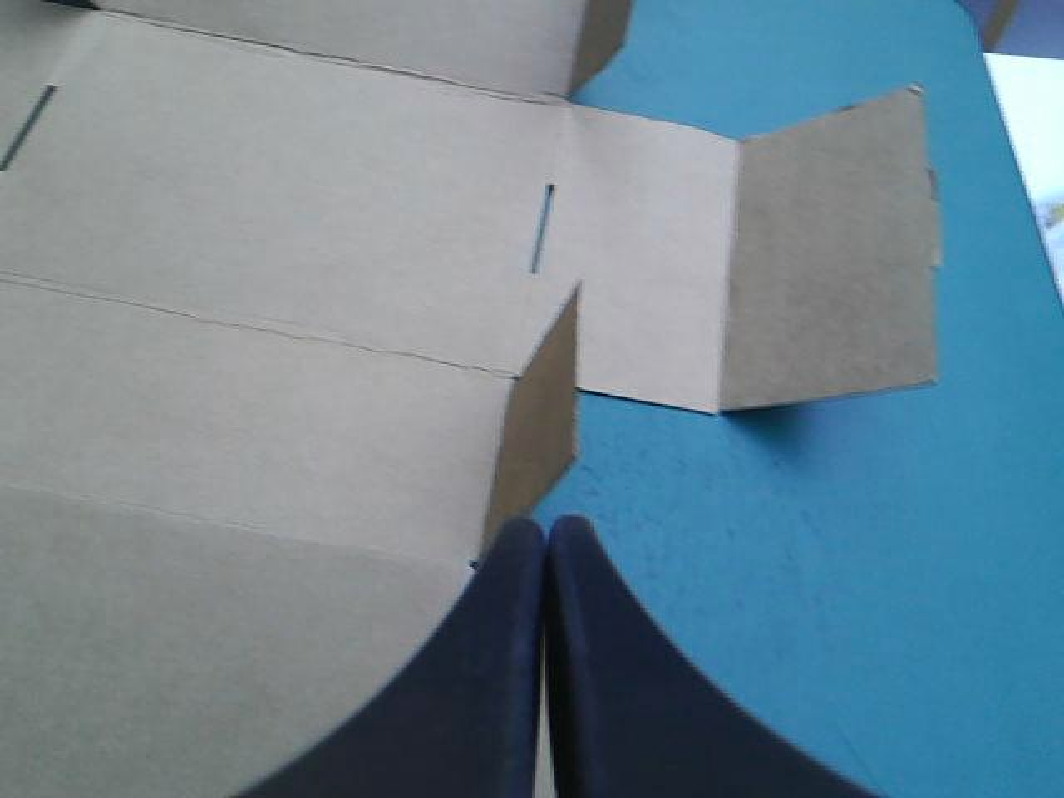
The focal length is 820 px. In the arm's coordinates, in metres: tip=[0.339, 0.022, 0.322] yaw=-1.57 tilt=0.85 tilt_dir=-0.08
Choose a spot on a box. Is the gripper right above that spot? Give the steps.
Box: pixel (250, 218)
Where the gripper would land: (470, 714)
Error right in the picture ≈ -0.124 m
Error up in the picture ≈ 0.232 m
Picture right, in the arm's axes = (cos(yaw), sin(yaw)) = (cos(-1.57), sin(-1.57)) = (0.001, -1.000)
Picture up, in the arm's axes = (-sin(yaw), cos(yaw)) = (1.000, 0.001)
Move = error right * picture right + error up * picture up = -0.124 * (0.001, -1.000) + 0.232 * (1.000, 0.001) = (0.232, 0.124) m
Goal = tip + move = (0.339, 0.022) + (0.232, 0.124) = (0.571, 0.146) m
Distance to move = sqrt(0.232^2 + 0.124^2) = 0.263 m
Lined up (within 0.02 m)? 0.263 >= 0.02, so no
